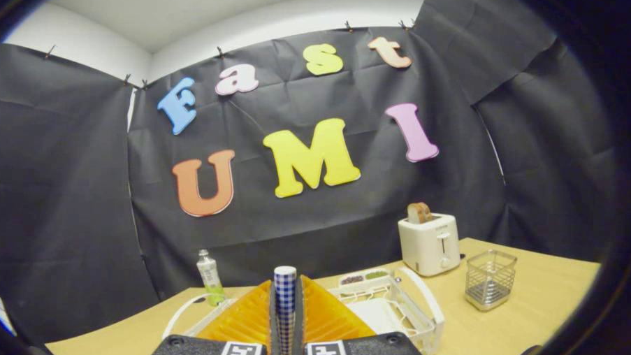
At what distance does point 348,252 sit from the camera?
821 mm

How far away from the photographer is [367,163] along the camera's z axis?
36.17 inches

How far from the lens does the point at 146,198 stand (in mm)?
856

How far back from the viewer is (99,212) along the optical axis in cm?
64.1

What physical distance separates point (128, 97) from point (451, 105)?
187.7 centimetres

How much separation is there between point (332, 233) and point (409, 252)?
0.317m

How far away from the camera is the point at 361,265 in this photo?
806 millimetres

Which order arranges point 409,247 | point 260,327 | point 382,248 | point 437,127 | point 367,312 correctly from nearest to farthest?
point 260,327 < point 367,312 < point 409,247 < point 382,248 < point 437,127

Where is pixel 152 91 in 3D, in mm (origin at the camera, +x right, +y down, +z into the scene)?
(-993, -653, 1042)

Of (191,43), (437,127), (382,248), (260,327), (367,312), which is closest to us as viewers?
(260,327)

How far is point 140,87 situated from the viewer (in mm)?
1062

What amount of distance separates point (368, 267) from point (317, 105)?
0.821 meters

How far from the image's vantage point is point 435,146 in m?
0.921

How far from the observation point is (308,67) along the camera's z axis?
1035 millimetres

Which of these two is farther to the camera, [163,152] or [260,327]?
[163,152]

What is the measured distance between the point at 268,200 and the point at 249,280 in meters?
0.389

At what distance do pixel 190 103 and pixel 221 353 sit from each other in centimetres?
125.9

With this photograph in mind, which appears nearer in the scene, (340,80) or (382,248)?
(382,248)

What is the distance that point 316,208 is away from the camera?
87.5 centimetres

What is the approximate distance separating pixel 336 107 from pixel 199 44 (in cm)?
140.3

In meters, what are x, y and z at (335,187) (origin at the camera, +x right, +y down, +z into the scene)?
(0.082, 0.046, 0.899)

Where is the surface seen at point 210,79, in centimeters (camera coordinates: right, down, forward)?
(-55.6, -64.1, 104.0)

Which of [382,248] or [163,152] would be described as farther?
[163,152]
